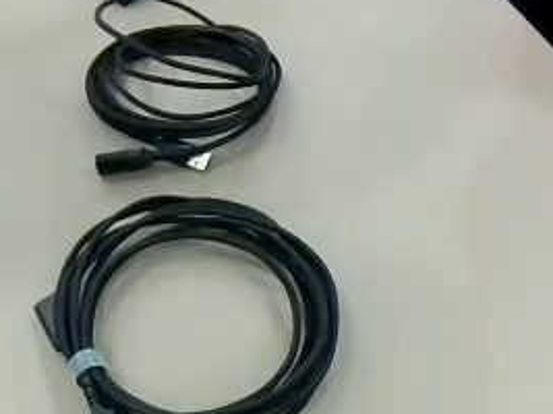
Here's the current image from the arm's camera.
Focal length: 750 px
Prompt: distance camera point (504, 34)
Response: About 60.6cm.

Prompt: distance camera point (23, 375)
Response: About 36.6cm.

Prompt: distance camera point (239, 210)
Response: About 42.7cm.

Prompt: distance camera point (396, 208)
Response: About 46.2cm.

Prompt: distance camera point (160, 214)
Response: About 42.2cm.

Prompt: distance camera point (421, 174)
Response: About 48.4cm.

